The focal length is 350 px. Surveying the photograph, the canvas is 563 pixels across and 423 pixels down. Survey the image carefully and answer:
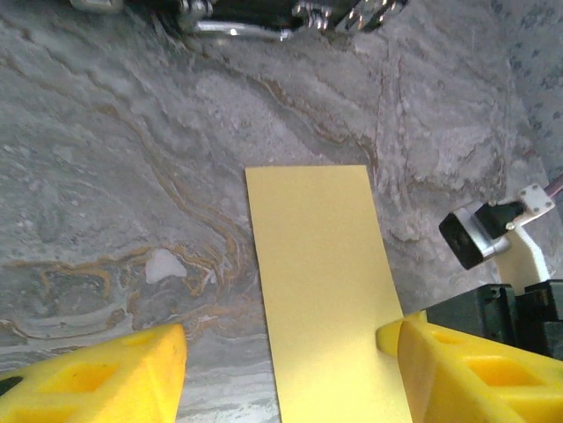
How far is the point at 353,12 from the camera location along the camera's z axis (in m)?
0.271

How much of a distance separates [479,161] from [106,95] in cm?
40.3

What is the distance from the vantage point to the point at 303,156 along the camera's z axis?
0.854ft

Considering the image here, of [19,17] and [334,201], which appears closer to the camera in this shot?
[19,17]

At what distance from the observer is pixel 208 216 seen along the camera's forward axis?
0.207m

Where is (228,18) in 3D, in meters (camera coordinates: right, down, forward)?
(-0.039, -0.131, 0.231)

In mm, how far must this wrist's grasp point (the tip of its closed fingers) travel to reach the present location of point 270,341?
127

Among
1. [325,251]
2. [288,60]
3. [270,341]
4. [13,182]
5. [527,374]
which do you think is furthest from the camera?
[288,60]

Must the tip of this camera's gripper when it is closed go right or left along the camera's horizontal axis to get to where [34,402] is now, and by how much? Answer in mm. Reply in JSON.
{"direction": "left", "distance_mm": 44}

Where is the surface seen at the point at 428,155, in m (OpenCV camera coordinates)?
(0.148, -0.058, 0.355)

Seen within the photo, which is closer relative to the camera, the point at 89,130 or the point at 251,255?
the point at 89,130

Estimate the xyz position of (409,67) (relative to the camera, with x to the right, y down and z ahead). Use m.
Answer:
(0.135, -0.157, 0.374)

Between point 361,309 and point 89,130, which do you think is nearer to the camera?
point 89,130

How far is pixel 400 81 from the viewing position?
0.357 m

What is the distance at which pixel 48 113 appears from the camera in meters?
0.173

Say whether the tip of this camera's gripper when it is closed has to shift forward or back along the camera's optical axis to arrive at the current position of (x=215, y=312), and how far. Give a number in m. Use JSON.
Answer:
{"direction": "forward", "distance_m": 0.104}

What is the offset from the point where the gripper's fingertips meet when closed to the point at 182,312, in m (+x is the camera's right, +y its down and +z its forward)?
(-0.057, 0.019, 0.094)

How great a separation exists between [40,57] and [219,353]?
0.183 m

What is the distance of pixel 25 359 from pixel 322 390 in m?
0.165

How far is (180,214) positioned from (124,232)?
0.104 ft

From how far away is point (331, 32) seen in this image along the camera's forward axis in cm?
31.3

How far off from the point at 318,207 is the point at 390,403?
15.4 cm

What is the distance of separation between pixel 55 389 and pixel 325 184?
0.732 feet

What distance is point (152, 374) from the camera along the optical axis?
0.073 metres

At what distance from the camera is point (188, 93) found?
0.219 metres

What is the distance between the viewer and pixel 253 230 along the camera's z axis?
223 millimetres

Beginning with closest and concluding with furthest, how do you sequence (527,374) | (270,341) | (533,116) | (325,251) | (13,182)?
(527,374), (13,182), (270,341), (325,251), (533,116)
